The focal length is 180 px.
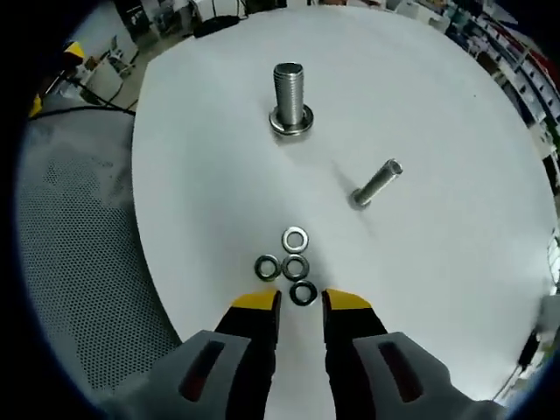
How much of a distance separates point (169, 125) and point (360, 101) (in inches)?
8.56

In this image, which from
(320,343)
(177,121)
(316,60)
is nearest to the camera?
(320,343)

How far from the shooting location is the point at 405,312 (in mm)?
116

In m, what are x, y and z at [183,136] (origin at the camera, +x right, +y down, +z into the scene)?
(-0.117, -0.078, 0.158)

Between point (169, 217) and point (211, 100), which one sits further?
point (211, 100)

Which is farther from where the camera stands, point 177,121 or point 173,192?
point 177,121

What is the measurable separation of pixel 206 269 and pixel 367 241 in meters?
0.126

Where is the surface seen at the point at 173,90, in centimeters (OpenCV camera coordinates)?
(-17.4, -17.3, 18.2)

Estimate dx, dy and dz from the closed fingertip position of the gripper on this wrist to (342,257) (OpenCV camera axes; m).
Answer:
(0.024, -0.021, 0.001)

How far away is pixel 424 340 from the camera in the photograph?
4.21 inches

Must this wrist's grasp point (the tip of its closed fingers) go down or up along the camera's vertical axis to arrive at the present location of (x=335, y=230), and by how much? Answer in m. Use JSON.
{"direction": "up", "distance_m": 0.040}

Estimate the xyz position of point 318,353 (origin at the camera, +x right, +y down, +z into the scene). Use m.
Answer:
(0.018, 0.111, 0.111)

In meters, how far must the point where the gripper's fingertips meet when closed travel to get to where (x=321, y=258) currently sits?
0.022

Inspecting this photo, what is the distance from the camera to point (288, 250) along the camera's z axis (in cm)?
13.0

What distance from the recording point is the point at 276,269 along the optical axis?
0.416 feet

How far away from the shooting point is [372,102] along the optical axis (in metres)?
0.165

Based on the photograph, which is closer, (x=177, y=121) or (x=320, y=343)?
(x=320, y=343)

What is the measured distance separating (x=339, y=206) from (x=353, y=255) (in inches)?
1.52

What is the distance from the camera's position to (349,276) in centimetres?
12.5

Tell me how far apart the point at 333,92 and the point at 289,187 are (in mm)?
122

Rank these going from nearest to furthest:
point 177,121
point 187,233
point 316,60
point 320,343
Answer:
1. point 320,343
2. point 187,233
3. point 177,121
4. point 316,60

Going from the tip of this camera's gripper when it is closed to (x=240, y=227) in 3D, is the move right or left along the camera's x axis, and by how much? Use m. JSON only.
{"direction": "left", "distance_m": 0.052}

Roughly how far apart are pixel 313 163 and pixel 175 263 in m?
0.144

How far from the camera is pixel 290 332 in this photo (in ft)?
0.381

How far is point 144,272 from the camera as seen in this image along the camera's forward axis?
0.422 feet

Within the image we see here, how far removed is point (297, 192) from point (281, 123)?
0.191 ft

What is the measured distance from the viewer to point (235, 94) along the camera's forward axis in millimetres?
170
